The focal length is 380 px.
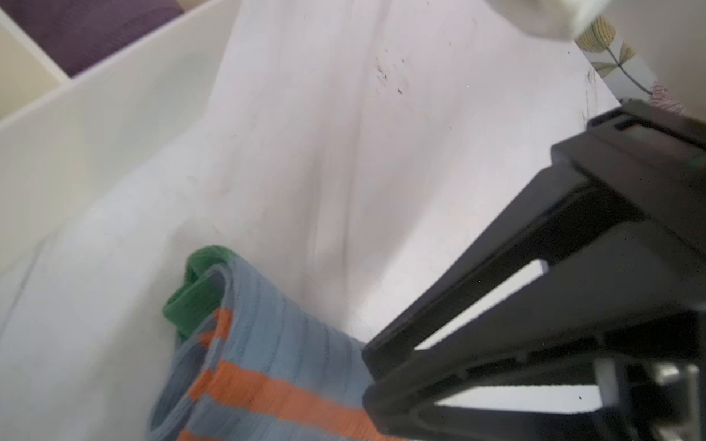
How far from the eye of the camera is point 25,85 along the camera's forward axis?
0.336ft

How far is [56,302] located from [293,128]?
0.13 meters

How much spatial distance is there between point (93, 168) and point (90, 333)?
0.06m

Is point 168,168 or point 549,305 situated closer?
point 549,305

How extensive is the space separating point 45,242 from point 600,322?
170 millimetres

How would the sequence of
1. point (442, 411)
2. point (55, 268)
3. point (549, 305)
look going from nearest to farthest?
point (549, 305)
point (442, 411)
point (55, 268)

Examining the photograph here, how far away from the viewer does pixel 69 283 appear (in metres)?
0.13

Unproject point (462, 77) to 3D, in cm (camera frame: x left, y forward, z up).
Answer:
(-8.1, 31.1, 10.0)

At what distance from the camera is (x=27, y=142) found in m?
0.09

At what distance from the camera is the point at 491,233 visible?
0.378 ft

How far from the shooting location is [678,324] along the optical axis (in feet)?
0.24

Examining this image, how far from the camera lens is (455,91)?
300 mm

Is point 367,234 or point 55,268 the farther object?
point 367,234

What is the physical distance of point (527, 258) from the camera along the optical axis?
10.9cm

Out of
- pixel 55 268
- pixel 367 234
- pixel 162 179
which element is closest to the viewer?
pixel 55 268

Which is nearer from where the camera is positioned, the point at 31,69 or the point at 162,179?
the point at 31,69

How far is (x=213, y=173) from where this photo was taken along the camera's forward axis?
0.577 feet

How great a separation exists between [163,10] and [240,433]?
0.13m

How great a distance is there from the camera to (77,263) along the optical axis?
13.4 centimetres

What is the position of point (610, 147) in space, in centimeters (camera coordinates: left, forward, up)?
(-6.9, 11.2, 1.8)

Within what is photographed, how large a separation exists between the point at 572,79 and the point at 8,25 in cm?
44.1

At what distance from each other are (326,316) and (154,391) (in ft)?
0.26

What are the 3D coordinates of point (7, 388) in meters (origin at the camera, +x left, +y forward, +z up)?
(0.113, 0.111, -0.052)
